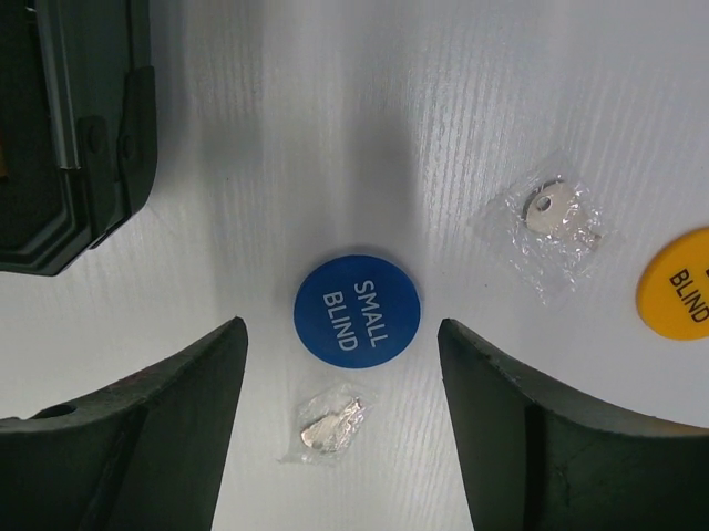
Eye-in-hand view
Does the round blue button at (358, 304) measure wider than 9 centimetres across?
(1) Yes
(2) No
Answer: 2
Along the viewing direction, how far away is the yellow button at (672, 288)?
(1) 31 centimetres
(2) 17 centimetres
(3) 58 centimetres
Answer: 2
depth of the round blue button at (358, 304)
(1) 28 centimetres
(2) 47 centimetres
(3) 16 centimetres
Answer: 3
